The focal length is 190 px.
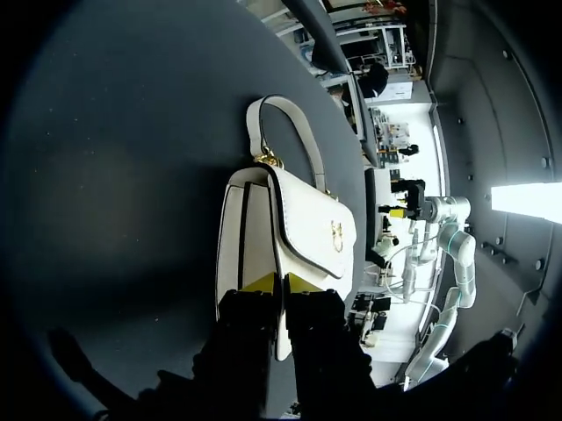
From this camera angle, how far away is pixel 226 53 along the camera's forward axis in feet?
0.430

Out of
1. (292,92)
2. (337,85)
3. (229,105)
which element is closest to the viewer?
(229,105)

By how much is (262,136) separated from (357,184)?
1.895 feet

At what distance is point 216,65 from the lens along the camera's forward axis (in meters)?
0.123

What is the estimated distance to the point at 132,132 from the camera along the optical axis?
2.96 inches

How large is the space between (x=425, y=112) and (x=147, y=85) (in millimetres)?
5400

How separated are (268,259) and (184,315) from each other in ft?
0.240

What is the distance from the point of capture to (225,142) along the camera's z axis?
0.458 ft

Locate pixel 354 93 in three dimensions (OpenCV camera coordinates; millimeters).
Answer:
(663, -1043, 1347)

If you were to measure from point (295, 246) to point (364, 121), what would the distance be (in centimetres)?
161.7

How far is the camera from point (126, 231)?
0.075 metres

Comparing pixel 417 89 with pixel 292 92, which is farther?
pixel 417 89

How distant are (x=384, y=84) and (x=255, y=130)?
10.385ft

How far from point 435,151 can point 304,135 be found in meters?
5.032

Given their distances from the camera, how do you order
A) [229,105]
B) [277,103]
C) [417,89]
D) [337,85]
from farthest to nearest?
[417,89], [337,85], [277,103], [229,105]

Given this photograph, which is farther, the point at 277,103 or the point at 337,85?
the point at 337,85

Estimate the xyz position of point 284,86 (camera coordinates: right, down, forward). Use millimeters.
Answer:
(5, -172, 220)

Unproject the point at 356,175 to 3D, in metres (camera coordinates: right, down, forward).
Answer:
(0.288, -0.125, 0.654)

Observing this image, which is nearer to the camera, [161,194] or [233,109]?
[161,194]

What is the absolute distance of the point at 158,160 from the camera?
0.304ft

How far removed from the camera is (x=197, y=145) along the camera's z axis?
0.117m

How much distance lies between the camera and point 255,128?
0.509 ft

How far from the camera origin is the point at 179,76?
0.314ft
